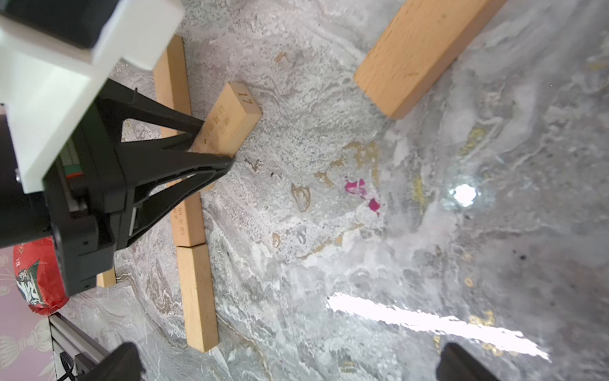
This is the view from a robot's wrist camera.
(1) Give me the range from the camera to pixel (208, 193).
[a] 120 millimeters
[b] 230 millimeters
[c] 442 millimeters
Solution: b
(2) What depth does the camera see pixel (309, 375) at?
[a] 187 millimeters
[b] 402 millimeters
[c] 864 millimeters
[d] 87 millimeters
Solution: a
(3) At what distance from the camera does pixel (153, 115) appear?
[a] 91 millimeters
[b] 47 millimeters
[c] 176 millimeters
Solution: c
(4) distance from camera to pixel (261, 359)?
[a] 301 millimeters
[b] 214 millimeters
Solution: b
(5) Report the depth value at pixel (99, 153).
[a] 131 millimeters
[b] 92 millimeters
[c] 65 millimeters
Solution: a
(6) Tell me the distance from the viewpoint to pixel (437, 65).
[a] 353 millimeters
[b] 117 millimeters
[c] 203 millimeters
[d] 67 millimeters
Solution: b
